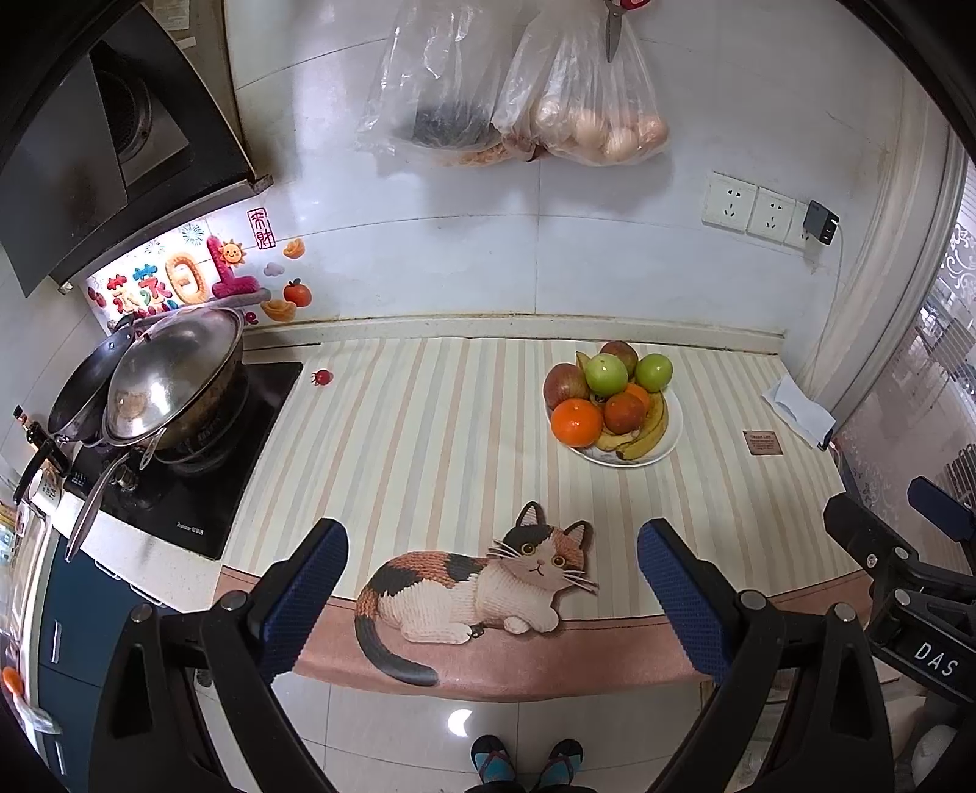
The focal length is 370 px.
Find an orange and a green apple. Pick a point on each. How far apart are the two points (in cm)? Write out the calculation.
Orange: pixel (577, 419), depth ≈ 44.4 cm
Green apple: pixel (604, 370), depth ≈ 45.7 cm
Offset in the image plane ≈ 7.4 cm
Depth offset = 45.7 - 44.4 = 1.3 cm
Straight-line distance = sqrt(offset in the image plane^2 + depth offset^2) = sqrt(7.4^2 + 1.3^2) = 7.5 cm
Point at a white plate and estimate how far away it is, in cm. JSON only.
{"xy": [676, 419], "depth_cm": 49.9}
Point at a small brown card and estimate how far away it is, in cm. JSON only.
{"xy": [760, 441], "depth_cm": 49.4}
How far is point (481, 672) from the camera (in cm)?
32.4
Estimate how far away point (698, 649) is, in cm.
6.9
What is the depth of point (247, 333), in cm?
67.5
